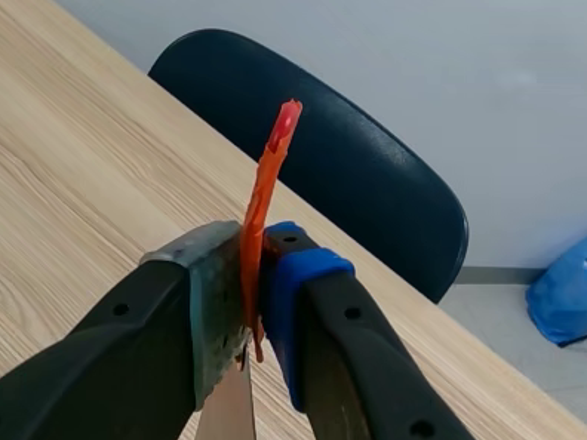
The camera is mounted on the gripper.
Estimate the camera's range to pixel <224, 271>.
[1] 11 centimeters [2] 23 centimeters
[1] 11 centimeters

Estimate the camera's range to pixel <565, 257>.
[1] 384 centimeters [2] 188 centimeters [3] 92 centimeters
[2] 188 centimeters

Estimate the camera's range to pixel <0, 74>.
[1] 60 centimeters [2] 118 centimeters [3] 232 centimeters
[1] 60 centimeters

